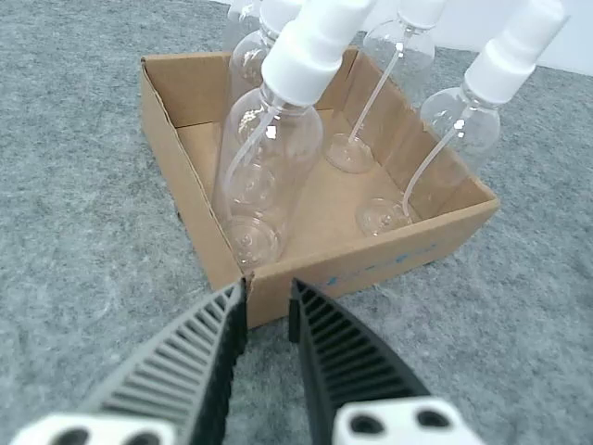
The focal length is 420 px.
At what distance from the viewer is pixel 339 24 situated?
0.139 meters

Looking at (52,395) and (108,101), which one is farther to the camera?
(108,101)

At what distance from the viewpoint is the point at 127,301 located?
18.6 centimetres

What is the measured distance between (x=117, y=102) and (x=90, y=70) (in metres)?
0.034

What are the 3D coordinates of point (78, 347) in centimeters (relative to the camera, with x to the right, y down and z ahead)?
(-8.9, 5.0, 17.2)

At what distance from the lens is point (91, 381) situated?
167mm

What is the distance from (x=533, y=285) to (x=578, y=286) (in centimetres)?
3.1

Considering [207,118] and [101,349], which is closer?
[101,349]

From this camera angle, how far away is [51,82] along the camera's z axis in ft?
0.820

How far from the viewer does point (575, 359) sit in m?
0.219

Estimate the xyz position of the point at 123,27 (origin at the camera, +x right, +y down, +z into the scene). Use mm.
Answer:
(-120, -139, 294)

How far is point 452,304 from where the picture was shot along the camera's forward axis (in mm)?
221

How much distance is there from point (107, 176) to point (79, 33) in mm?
129

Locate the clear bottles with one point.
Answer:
(255, 176)

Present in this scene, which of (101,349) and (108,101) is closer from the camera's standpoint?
(101,349)

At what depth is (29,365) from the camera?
0.165m

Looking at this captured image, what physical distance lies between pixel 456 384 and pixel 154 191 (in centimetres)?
17.7

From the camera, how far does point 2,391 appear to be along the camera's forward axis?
0.522 feet
